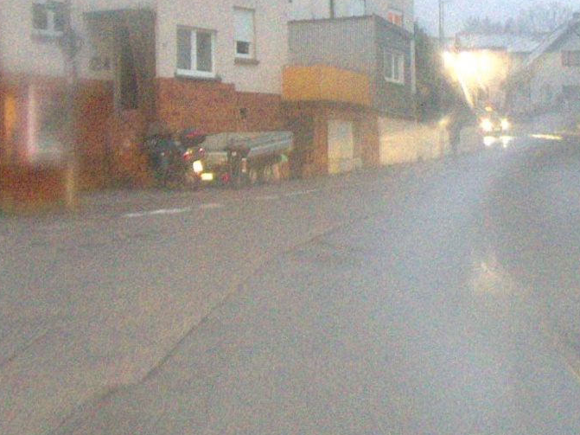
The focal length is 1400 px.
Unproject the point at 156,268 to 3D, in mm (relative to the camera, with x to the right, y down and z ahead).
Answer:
(-1309, 471, 13827)

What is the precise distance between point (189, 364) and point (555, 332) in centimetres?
291

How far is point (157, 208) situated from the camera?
2309 cm

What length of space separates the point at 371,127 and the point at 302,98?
8.98 feet

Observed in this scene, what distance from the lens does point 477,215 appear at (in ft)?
67.8

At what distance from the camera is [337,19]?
4330cm

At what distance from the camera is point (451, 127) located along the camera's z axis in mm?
47736

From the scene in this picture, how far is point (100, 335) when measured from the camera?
997 cm

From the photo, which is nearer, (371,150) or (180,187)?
(180,187)

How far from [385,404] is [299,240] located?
9.48 metres

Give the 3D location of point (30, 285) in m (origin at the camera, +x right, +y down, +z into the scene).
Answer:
(-2.24, 0.55, 12.23)

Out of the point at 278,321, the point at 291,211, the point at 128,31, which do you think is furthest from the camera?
the point at 128,31

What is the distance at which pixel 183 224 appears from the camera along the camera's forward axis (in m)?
18.7

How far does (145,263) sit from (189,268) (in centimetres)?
70

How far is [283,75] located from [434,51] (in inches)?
840

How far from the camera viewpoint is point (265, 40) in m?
38.6

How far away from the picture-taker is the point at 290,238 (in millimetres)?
17051

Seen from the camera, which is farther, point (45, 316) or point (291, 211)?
point (291, 211)

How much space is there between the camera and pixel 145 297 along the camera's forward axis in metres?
11.5

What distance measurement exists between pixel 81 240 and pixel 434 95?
3543 cm

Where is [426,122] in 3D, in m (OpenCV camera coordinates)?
(4.73, -3.13, 48.16)

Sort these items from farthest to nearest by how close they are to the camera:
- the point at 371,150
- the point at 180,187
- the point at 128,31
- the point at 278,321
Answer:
the point at 371,150 → the point at 128,31 → the point at 180,187 → the point at 278,321
